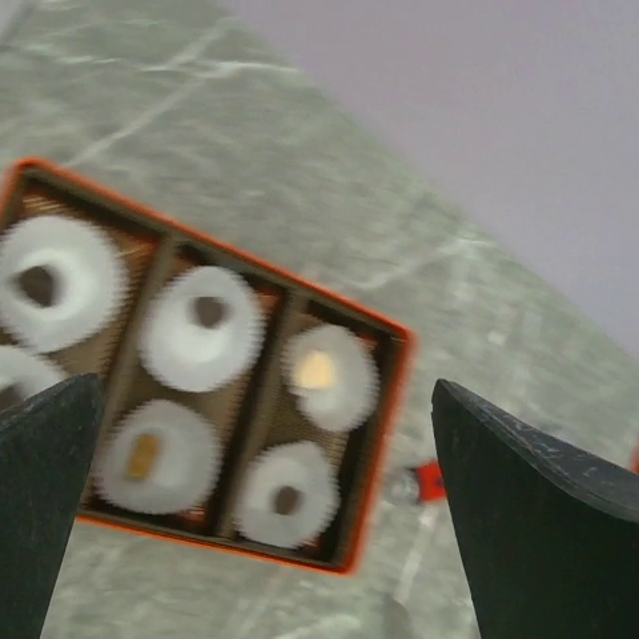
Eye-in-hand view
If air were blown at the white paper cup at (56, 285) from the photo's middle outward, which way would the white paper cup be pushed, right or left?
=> left
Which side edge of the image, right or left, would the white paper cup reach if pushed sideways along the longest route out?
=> right
